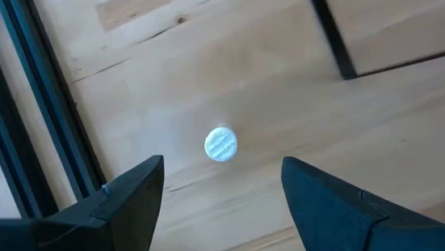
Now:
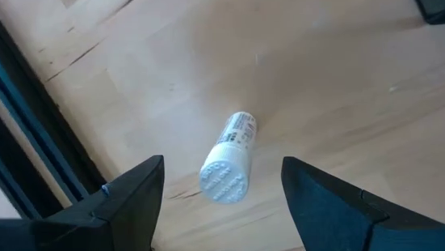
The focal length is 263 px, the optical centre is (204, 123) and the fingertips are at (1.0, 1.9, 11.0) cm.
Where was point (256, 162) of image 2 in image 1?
[231, 164]
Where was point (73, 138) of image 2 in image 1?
[84, 133]
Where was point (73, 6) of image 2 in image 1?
[111, 32]
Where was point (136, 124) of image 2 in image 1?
[140, 126]
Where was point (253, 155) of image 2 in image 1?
[233, 158]
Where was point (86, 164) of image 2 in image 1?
[91, 158]
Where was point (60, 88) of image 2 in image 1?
[82, 90]
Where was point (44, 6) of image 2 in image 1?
[88, 28]
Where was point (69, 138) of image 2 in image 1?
[81, 132]
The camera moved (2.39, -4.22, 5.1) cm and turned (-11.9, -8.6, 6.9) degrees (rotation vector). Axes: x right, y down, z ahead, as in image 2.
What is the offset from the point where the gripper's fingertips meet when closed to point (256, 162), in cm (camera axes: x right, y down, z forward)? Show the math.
Match in image 1: (231, 164)
Lens distortion: small
Without the rotation = (231, 164) rotated by (11.9, 8.6, -6.9) degrees = (273, 103)
Disparity in y = 103 - 162 = -59 px
Pixels from centre = 103 - 123 = -20 px
Depth = (focal length * move down - pixels from centre * move ahead) / disparity = (263 * (-4.22) - (-20) * 5.1) / (-59) = (-1109.86 - (-102)) / (-59) = -1007.86 / (-59) = 17.1 cm
Right of the camera = (x - centre x) * depth / focal length = (256 - 204) * 17.1 / 263 = 3.4 cm
Down from the camera = (y - centre y) * depth / focal length = (162 - 123) * 17.1 / 263 = 2.5 cm
From the fingertips = (right, down, depth) - fingertips = (3.4, 2.5, 17.1) - (1.0, 1.9, 11.0) = (2.4, 0.6, 6.1) cm
Between the fingers? no
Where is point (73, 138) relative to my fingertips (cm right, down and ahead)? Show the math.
Match in image 1: (84, 133)
Lens distortion: small
Without the rotation = (84, 133) rotated by (11.9, 8.6, -6.9) degrees = (127, 90)
Disparity in x = 127 - 73 = 54 px
Pixels from centre = 127 - 204 = -77 px
Depth = (focal length * move right - pixels from centre * move ahead) / disparity = (263 * 2.39 - (-77) * 5.1) / 54 = (628.57 - (-392.7)) / 54 = 1021.27 / 54 = 18.9 cm
Right of the camera = (x - centre x) * depth / focal length = (73 - 204) * 18.9 / 263 = -9.4 cm
Down from the camera = (y - centre y) * depth / focal length = (138 - 123) * 18.9 / 263 = 1.1 cm
From the fingertips = (right, down, depth) - fingertips = (-9.4, 1.1, 18.9) - (1.0, 1.9, 11.0) = (-10.4, -0.8, 7.9) cm
Between the fingers? no
